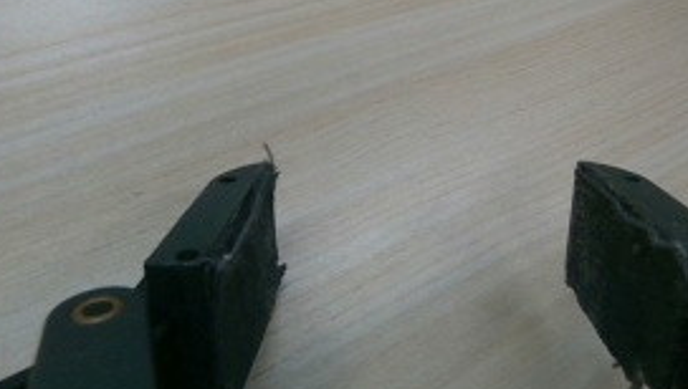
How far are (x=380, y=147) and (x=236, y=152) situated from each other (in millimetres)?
33

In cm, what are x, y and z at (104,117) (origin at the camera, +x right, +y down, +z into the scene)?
(-5.3, -1.7, 12.4)

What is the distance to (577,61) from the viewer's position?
5.92 inches

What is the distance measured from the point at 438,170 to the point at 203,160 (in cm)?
5.4

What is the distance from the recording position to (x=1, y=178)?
4.51 inches

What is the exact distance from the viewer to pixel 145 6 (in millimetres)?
139

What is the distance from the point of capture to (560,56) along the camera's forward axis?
0.150m

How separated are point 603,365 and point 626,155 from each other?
0.186ft

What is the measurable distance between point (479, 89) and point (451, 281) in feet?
0.174

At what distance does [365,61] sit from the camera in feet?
0.458

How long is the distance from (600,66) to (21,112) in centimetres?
14.7

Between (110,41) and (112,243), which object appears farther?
(110,41)

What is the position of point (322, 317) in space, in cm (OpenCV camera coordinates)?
(-0.4, 2.5, 11.3)

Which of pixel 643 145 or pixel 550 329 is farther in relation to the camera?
pixel 643 145

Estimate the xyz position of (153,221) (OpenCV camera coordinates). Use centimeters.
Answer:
(-3.9, 0.5, 11.7)

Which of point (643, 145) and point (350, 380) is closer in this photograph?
point (350, 380)

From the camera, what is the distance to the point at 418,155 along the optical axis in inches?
5.15

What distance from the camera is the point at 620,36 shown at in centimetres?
15.7

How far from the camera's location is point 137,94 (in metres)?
0.128

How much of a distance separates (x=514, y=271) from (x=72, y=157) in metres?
0.098

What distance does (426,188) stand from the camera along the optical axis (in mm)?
128
